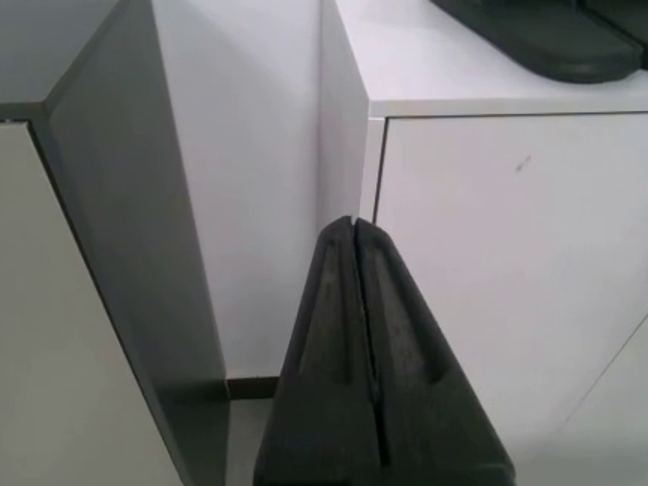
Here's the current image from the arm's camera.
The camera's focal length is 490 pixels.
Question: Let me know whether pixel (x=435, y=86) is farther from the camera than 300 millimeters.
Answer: no

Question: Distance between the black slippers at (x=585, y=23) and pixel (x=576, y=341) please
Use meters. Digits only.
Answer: 0.221

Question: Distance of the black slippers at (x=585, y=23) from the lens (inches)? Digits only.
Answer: 9.9

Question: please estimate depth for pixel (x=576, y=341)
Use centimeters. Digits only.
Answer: 36.2

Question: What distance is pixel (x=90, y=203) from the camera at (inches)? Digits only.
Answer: 10.2

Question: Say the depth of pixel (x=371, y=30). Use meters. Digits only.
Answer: 0.270

